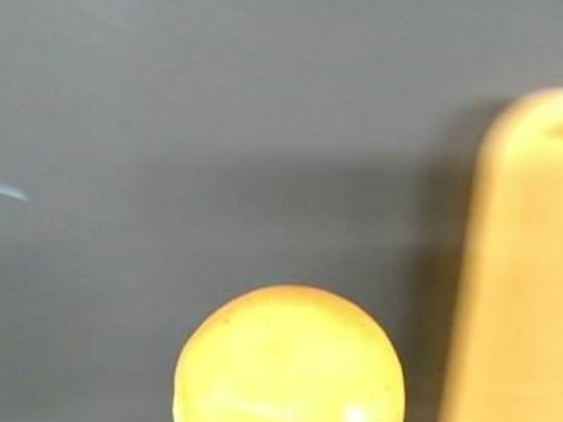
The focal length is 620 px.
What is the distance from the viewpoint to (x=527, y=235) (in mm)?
320

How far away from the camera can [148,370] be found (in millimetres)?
320

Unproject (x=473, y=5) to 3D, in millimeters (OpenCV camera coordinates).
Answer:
(90, -96, 292)

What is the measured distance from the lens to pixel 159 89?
0.29 metres

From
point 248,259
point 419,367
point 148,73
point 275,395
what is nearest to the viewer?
point 275,395

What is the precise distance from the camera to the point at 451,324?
1.085 ft

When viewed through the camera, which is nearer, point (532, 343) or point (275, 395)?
point (275, 395)

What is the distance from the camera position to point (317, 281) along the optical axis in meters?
0.32

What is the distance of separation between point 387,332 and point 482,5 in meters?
0.17

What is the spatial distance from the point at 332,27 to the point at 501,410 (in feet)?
0.77

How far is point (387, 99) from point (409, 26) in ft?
0.11

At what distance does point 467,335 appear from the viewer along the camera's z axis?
0.32m

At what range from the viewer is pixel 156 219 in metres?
0.30

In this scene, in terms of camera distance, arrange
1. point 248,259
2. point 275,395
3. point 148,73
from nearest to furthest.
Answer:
point 275,395 → point 148,73 → point 248,259

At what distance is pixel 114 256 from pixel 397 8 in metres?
0.18

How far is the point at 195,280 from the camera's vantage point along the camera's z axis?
0.31 meters

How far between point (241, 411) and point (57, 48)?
0.20m

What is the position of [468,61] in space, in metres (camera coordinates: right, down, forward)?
(0.090, -0.072, 0.298)

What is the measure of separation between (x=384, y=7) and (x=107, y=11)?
0.12 metres

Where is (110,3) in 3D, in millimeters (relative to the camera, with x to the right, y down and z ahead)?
(-73, -88, 277)

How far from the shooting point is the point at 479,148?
0.31 metres

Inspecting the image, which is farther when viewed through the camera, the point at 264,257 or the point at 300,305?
the point at 264,257

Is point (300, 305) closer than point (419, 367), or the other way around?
point (300, 305)
